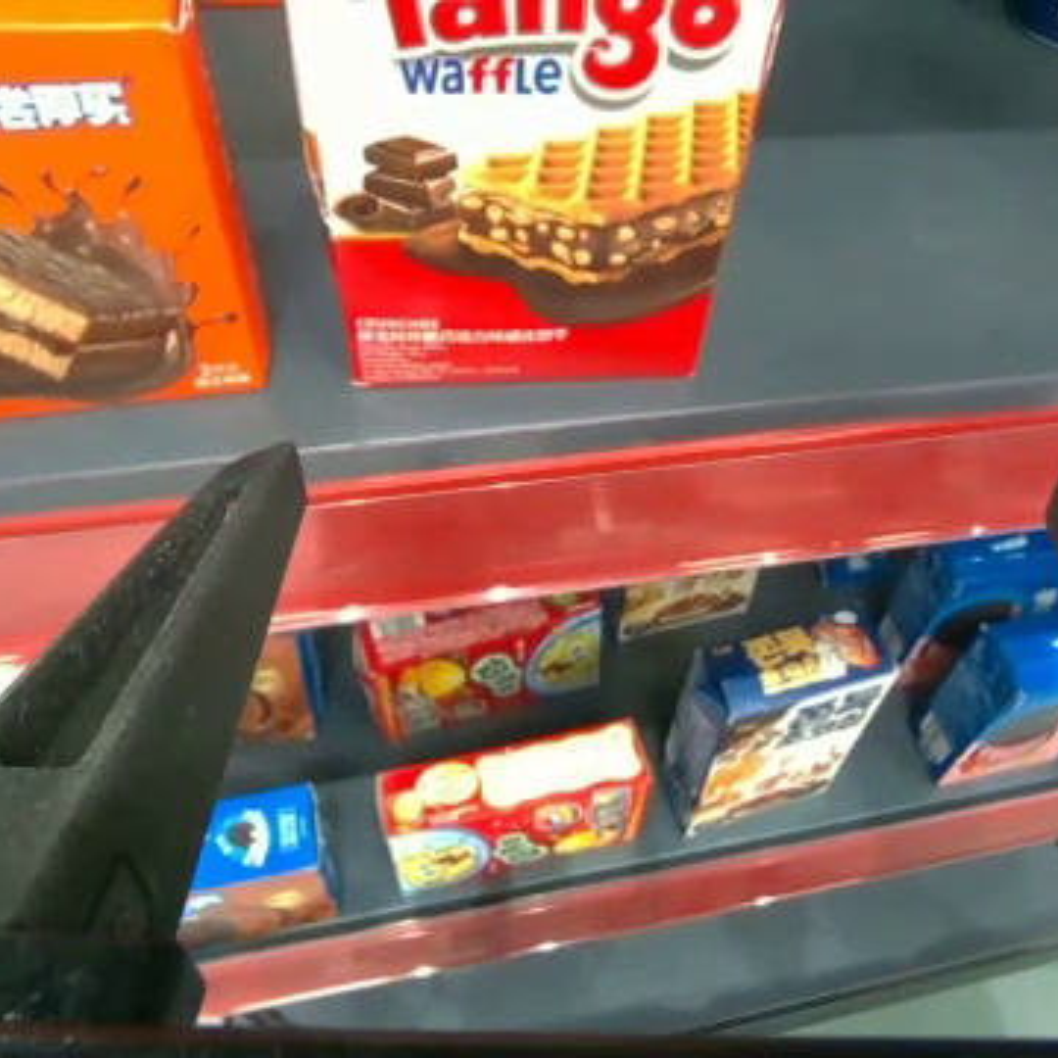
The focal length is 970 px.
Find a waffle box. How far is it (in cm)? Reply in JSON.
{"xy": [530, 127], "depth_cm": 20.4}
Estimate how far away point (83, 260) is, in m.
0.208
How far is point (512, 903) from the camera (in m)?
0.549
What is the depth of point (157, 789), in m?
0.084
